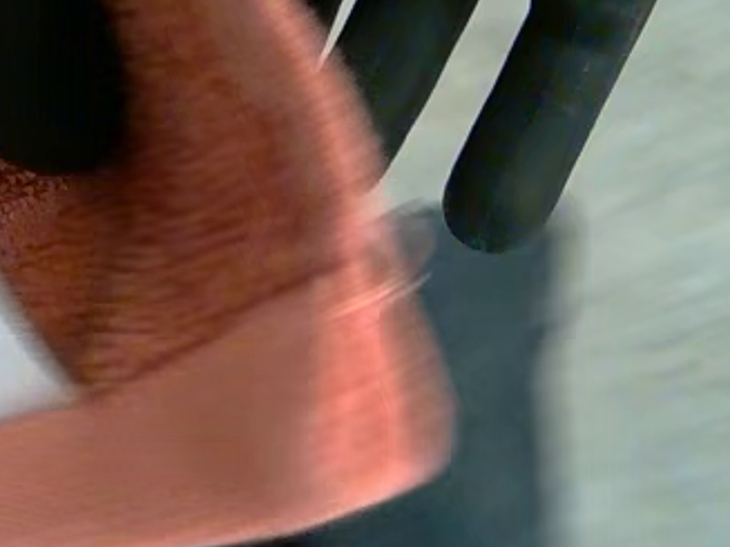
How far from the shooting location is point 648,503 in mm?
665

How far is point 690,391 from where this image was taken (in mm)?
630

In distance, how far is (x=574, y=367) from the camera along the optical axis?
0.648 m

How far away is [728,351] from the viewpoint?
613 millimetres

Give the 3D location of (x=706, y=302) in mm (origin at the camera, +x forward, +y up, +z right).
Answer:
(607, -18, 217)

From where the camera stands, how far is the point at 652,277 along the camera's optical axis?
24.08 inches

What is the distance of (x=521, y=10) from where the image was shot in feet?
1.896

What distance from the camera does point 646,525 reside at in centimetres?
67.2

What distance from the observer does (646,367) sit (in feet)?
2.076

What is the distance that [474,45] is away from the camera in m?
0.594

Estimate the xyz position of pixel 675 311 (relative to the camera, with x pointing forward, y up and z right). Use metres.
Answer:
(0.615, -0.024, 0.200)

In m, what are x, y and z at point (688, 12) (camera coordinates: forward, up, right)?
(0.552, 0.157, 0.192)
